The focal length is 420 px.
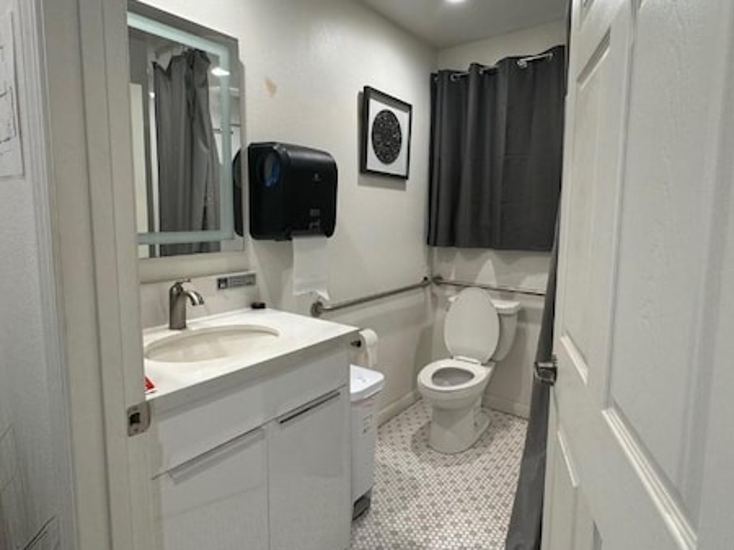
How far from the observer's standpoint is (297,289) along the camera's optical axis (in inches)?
72.0

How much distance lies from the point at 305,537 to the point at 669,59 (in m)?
1.48

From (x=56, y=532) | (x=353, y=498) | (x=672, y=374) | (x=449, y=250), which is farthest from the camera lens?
(x=449, y=250)

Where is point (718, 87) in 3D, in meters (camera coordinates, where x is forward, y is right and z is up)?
(0.37, 0.32, 0.17)

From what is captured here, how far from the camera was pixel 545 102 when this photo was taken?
229 cm

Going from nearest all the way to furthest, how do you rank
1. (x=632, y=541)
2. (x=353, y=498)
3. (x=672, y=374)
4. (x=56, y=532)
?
(x=672, y=374)
(x=632, y=541)
(x=56, y=532)
(x=353, y=498)

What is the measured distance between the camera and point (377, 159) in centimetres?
228

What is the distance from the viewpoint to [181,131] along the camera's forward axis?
4.90 ft

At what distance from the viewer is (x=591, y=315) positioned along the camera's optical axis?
0.76 meters

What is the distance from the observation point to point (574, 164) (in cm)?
99

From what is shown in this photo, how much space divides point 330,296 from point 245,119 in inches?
35.1

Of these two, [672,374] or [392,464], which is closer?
[672,374]

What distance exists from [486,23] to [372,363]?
1935 millimetres

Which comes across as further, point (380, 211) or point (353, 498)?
point (380, 211)

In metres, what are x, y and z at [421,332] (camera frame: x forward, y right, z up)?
(2.84, 0.37, -0.37)

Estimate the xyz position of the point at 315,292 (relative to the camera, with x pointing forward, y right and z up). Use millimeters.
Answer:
(1926, -229, -76)

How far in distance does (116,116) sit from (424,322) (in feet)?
7.76

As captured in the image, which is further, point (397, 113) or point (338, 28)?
point (397, 113)

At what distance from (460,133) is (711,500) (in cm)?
254

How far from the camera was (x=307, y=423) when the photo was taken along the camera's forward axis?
1.30 m

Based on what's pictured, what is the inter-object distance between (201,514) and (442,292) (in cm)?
210

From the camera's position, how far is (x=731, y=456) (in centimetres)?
33

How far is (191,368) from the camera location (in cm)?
105
